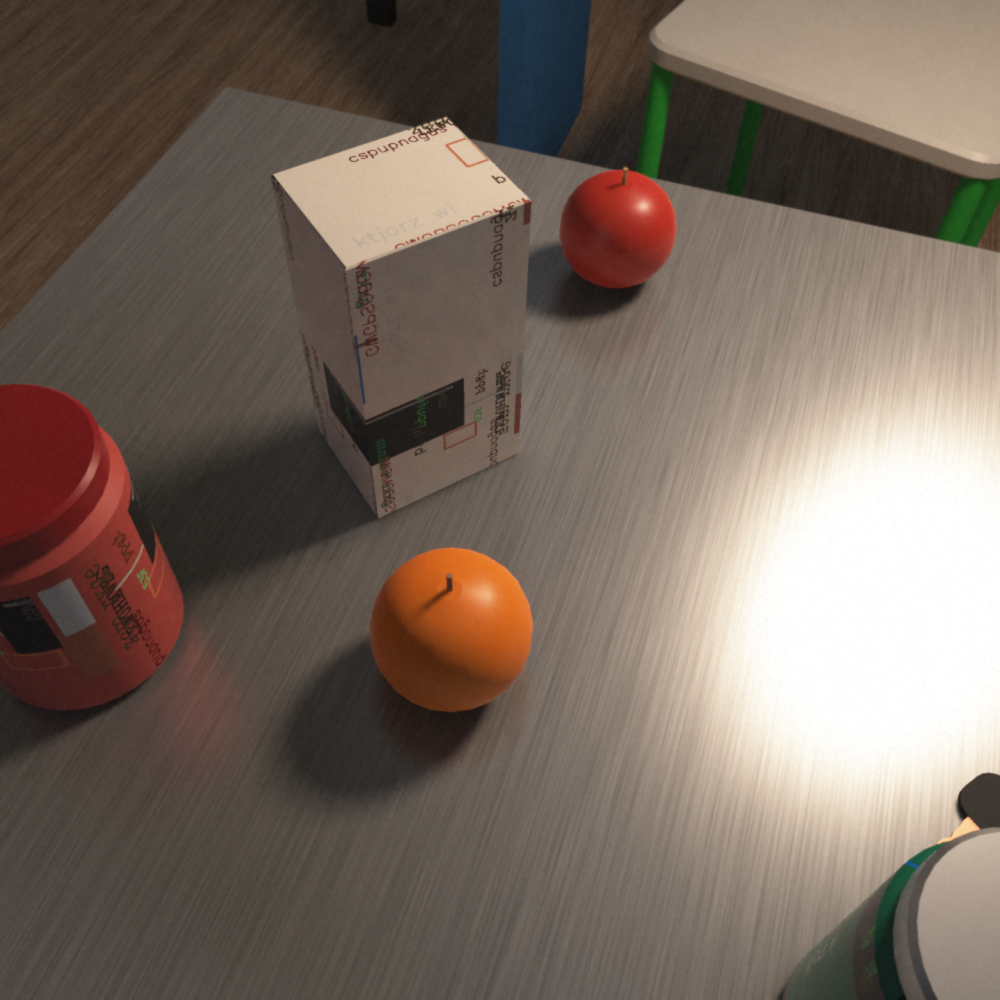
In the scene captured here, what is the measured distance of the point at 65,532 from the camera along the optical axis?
360 mm

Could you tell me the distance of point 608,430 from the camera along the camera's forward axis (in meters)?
0.543

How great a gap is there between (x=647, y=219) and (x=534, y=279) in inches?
3.26

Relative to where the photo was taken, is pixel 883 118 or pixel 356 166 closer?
pixel 356 166

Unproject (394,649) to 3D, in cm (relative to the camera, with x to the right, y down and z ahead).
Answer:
(-4.2, 6.0, 40.5)

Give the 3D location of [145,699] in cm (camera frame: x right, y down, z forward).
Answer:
(-15.6, 8.8, 44.4)

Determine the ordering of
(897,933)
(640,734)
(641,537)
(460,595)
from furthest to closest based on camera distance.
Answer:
(641,537) > (640,734) > (460,595) > (897,933)

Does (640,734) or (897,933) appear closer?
(897,933)

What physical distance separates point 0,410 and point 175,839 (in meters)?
0.182

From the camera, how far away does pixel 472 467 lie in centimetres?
51.8

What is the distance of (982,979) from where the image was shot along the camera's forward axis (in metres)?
0.256

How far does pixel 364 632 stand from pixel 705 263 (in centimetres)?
32.5

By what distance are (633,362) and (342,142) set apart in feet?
0.916

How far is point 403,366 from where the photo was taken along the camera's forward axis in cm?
43.4

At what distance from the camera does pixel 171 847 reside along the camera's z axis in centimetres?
40.5

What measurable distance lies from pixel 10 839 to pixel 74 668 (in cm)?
7.3

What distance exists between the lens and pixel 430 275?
0.404 m

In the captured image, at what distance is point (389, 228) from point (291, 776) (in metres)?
0.229

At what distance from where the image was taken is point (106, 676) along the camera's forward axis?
1.386ft

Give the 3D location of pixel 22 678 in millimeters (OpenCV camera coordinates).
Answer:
(-195, 73, 411)

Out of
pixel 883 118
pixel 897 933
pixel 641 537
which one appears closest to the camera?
pixel 897 933

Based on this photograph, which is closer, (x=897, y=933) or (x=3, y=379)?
(x=897, y=933)

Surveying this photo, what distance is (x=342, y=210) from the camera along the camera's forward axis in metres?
0.398
